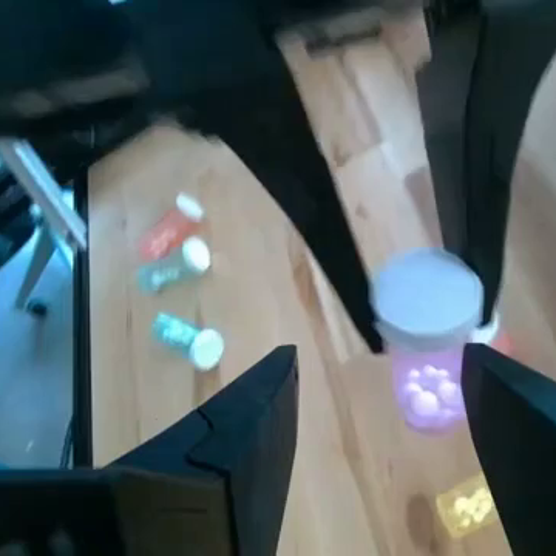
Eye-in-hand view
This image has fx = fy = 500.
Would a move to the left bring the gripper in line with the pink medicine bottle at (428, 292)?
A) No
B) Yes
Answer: A
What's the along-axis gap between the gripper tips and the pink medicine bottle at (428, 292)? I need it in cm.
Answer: 1.6 cm
